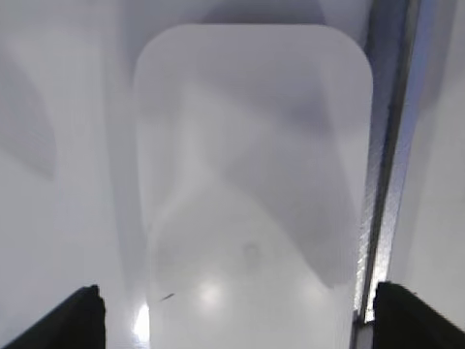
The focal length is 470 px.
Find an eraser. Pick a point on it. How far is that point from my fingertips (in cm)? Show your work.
Where the fingertips would meet: at (236, 314), depth ≈ 12.1 cm
Eraser: at (254, 223), depth ≈ 12.9 cm
Forward = object depth - fingertip depth = 12.9 - 12.1 = 0.8 cm
Right of the fingertips ≈ 0.5 cm
Down from the fingertips ≈ -2.3 cm
Total distance = √(forward² + right² + down²) = √(0.8² + 0.5² + (-2.3)²) = 2.5 cm
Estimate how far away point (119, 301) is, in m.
0.176
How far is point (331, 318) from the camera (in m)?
0.141
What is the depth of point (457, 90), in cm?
15.8
